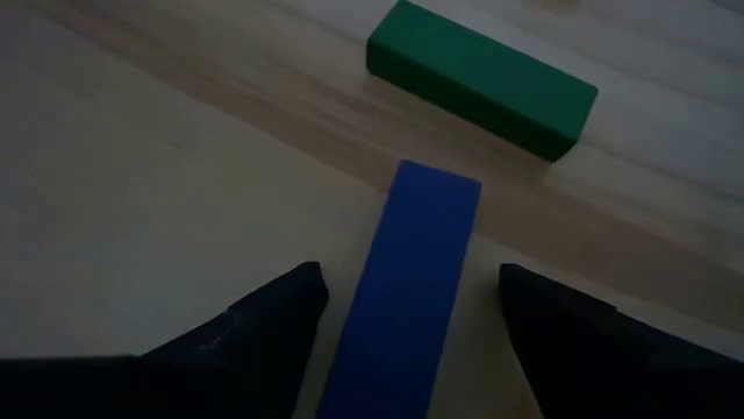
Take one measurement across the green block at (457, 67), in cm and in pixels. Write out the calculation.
Physical span ≈ 6.8 cm
Opposite edges: (377, 26), (582, 130)
Span in the image = √((582 - 377)² + (130 - 26)²) = 230 px
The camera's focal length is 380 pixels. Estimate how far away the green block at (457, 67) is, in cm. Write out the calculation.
Distance from the camera = focal length · physical span / span in the image = 380 · 6.8 / 230 = 11.2 cm
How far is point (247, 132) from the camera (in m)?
0.115
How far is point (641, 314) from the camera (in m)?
0.102
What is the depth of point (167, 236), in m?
0.103
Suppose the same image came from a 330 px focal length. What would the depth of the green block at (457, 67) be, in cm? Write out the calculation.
Distance from the camera = focal length · physical span / span in the image = 330 · 6.8 / 230 = 9.8 cm
